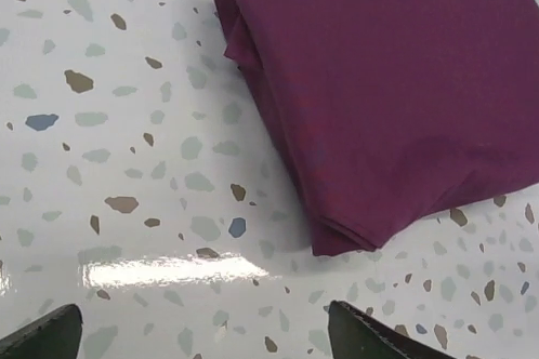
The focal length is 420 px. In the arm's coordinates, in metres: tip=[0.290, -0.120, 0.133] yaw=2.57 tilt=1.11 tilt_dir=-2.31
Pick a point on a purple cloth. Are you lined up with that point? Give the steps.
Purple cloth: pixel (410, 95)
Going straight down, the gripper lands at: (147, 325)
Gap right in the picture ≈ 0.165 m
Gap up in the picture ≈ 0.159 m
Picture right, in the arm's axes = (cos(yaw), sin(yaw)) = (cos(2.57), sin(2.57)) = (-0.841, 0.541)
Picture up, in the arm's axes = (-sin(yaw), cos(yaw)) = (-0.541, -0.841)
Move = gap right × picture right + gap up × picture up = 0.165 × (-0.841, 0.541) + 0.159 × (-0.541, -0.841) = (-0.225, -0.044) m
Target = tip + move = (0.290, -0.120) + (-0.225, -0.044) = (0.065, -0.164) m
Length of the move = √((-0.225)² + (-0.044)²) = 0.229 m
Lined up (within 0.02 m)? 0.229 ≥ 0.02, so no
